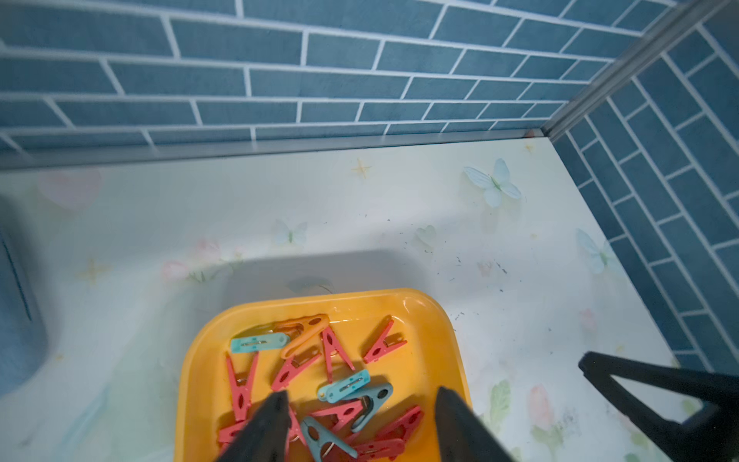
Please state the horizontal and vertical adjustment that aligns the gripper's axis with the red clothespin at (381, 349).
Right 2.3 cm, then down 14.3 cm.
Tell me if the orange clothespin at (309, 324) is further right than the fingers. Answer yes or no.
No.
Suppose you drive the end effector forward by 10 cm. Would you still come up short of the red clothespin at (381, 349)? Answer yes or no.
Yes.
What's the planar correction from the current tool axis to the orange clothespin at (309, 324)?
Left 5.5 cm, then down 10.5 cm.
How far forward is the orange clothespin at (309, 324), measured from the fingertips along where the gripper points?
About 14.8 cm.
